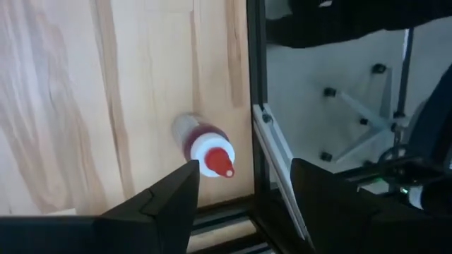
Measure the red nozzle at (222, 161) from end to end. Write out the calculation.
Real span ≈ 2.0 cm
Opposite edges: (207, 153), (233, 168)
Span in pixels = √((233 − 207)² + (168 − 153)²) = 30 px
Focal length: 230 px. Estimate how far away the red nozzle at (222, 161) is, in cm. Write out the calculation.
Depth = focal length × real span ÷ span in pixels = 230 × 2.0 ÷ 30 = 15.3 cm
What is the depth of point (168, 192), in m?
0.071
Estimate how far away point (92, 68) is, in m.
0.200
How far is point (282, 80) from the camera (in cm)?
30.0
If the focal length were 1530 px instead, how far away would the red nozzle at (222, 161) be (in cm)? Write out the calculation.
Depth = focal length × real span ÷ span in pixels = 1530 × 2.0 ÷ 30 = 102.0 cm
